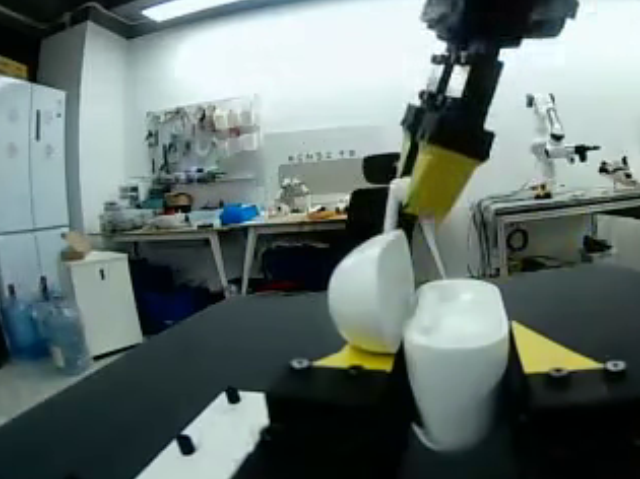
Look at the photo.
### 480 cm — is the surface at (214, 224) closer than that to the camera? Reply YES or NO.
YES

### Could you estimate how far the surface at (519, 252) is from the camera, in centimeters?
250.0 cm

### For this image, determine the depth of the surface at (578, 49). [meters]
2.534 m

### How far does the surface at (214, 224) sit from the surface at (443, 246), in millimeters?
1613 mm

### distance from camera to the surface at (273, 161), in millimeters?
3316 mm

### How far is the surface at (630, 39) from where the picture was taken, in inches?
93.6 in

